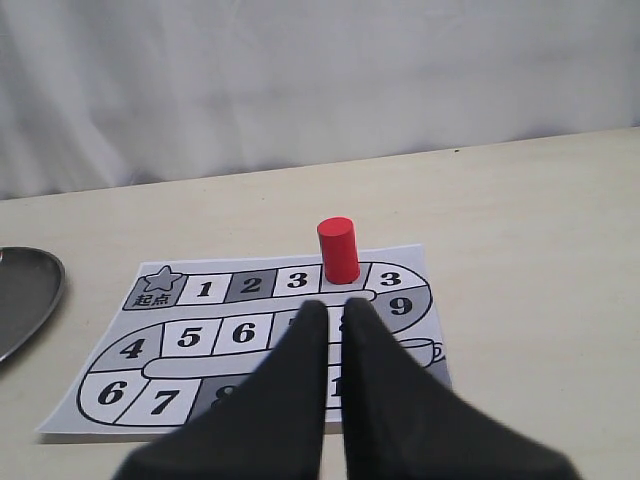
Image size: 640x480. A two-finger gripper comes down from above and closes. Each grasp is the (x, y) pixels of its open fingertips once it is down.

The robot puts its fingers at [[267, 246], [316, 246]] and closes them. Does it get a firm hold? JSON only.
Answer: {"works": false, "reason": "misses"}

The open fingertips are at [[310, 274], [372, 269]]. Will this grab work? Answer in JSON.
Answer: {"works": false, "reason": "slips"}

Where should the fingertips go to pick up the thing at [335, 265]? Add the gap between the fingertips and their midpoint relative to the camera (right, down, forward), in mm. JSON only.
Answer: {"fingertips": [[309, 258], [368, 250]], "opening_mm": 56, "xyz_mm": [19, 33, 466]}

